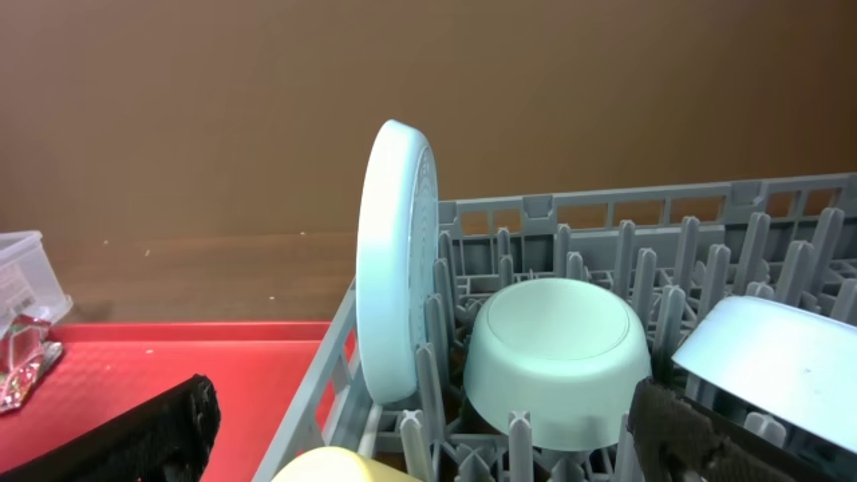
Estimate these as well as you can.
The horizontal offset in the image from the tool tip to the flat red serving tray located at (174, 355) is 0.25 metres left.
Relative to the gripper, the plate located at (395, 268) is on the left.
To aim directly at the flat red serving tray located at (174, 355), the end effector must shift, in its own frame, down.
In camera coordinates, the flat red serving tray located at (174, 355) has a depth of 0.43 metres.
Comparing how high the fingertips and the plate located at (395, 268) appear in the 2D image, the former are lower.
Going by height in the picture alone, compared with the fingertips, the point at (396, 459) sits lower.
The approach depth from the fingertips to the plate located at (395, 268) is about 0.11 metres.
